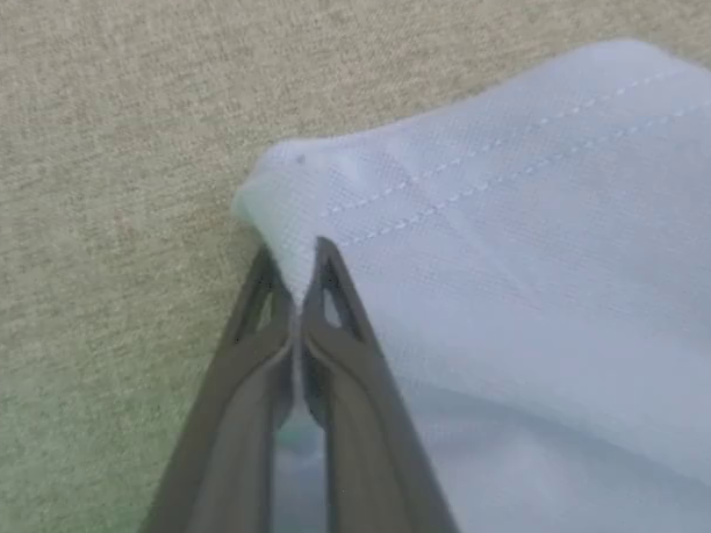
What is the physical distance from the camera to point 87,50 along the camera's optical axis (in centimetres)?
11.1

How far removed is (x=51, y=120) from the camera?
106mm

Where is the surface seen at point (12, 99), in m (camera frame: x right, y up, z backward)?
(-0.071, 0.035, -0.106)

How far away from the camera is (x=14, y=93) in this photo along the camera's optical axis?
107 mm

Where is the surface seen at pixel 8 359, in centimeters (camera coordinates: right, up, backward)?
(-6.1, -1.7, -9.5)

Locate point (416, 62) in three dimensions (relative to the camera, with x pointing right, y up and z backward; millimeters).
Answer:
(13, 43, -118)

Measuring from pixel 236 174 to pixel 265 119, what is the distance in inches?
0.53

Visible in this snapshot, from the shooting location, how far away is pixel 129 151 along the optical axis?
0.348 feet

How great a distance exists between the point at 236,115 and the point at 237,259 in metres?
0.030

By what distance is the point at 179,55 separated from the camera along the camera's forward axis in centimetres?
11.3

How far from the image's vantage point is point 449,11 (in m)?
0.122

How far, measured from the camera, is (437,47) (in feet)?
0.392

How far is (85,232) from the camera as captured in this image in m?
0.101

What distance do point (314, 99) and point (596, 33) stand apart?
0.063m

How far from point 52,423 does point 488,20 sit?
0.387ft

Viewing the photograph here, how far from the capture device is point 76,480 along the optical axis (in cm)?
9.2
